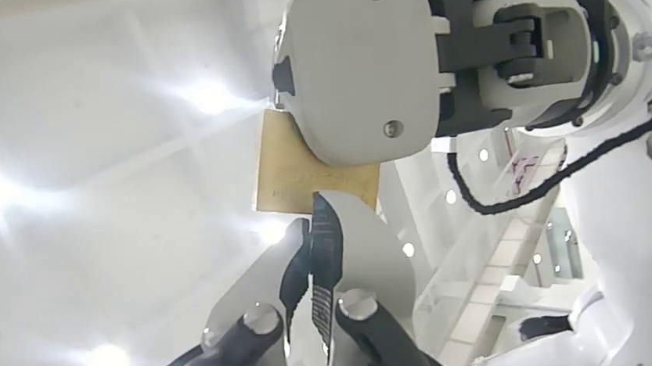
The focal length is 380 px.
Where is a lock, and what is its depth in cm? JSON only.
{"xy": [286, 166], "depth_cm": 12.3}
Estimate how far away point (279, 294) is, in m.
0.097
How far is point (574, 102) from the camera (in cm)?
16.9
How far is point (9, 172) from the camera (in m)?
2.932
